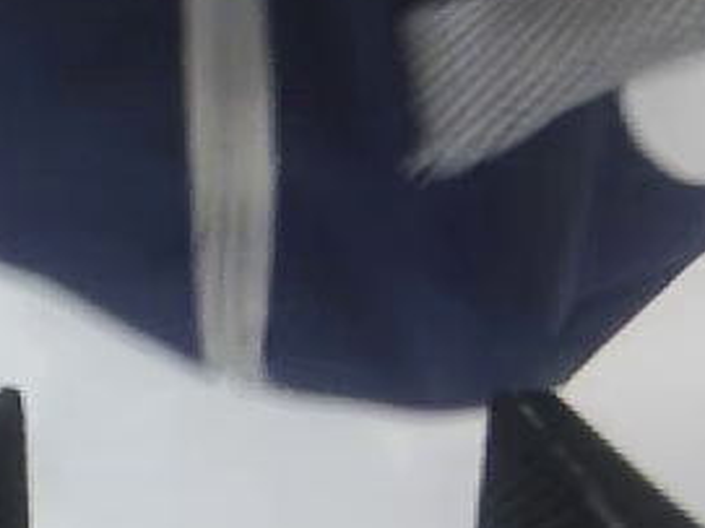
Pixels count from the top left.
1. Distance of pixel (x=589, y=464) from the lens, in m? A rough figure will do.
0.10 metres or so.
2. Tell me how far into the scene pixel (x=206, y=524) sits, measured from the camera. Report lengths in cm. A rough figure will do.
Estimated at 39 centimetres.
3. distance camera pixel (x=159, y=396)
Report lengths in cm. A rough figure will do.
About 39 centimetres.
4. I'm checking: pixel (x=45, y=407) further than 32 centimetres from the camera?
yes
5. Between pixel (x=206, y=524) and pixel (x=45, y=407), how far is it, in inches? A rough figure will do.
About 3 inches apart.
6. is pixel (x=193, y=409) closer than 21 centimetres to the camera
no
